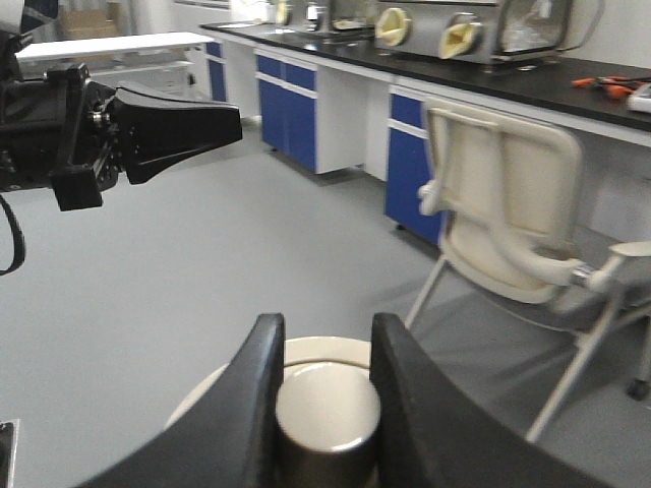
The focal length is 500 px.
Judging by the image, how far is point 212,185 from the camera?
294.3cm

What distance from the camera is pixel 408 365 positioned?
9.4 centimetres

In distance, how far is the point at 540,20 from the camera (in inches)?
75.24

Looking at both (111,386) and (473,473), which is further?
(111,386)

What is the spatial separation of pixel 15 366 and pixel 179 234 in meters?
0.935

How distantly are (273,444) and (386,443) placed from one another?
0.79 inches

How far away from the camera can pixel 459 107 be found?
3.551ft

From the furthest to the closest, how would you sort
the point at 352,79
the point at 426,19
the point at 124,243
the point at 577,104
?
the point at 352,79
the point at 124,243
the point at 426,19
the point at 577,104

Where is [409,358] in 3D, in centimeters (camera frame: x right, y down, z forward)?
(1.6, 2.6, 9.7)

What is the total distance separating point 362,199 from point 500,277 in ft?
5.273

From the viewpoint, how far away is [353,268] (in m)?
2.093

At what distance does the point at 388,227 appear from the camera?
2448mm

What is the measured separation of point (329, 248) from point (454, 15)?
1071mm

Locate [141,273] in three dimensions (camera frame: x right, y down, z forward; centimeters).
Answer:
(-76.8, 20.2, 207.6)

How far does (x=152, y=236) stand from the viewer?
2.379 m

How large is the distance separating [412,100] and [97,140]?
183.9 centimetres

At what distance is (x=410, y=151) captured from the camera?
2091 mm

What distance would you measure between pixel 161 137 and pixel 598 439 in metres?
1.438

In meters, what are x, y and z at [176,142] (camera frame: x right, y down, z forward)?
(-0.094, -0.051, 0.311)

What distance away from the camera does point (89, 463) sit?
1269mm

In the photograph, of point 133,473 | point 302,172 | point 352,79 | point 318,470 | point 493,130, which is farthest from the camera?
point 302,172

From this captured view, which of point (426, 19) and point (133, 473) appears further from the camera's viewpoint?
point (426, 19)
